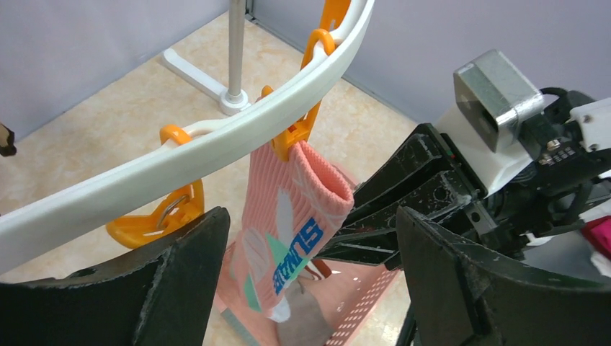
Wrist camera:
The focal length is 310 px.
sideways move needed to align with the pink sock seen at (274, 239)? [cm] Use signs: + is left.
+2.3
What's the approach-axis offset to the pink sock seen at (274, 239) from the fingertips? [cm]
1.6
